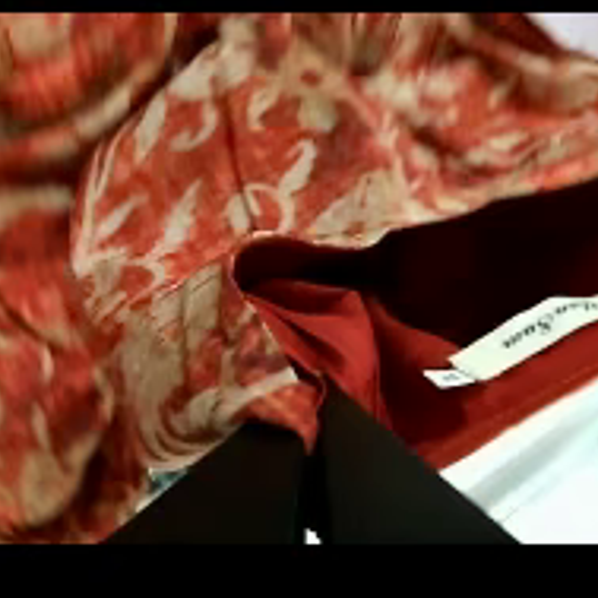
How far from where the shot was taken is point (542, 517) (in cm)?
48.7

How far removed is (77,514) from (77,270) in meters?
0.103

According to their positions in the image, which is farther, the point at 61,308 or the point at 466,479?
the point at 466,479

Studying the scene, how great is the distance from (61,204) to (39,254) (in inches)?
0.91

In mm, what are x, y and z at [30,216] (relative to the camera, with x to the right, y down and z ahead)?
(-110, -34, 310)

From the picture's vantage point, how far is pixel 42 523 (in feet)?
1.024

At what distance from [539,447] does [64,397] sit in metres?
0.302

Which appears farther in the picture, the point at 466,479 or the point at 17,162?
the point at 466,479

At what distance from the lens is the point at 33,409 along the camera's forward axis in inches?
12.42

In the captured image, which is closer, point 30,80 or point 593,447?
point 30,80

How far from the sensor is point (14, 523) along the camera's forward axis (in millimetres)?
308

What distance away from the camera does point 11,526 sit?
308mm

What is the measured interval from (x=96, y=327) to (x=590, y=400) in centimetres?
33.1

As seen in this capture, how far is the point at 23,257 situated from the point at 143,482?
112mm

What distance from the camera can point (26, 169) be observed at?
1.001 feet

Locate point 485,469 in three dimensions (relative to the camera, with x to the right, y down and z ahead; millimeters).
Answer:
(113, 104, 464)

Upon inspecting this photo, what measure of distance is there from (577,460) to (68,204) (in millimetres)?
361

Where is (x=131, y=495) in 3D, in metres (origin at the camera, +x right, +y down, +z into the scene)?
(-0.073, 0.085, 0.330)

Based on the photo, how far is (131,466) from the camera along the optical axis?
0.338 meters

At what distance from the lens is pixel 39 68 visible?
0.295 metres

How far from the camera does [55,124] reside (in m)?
0.308
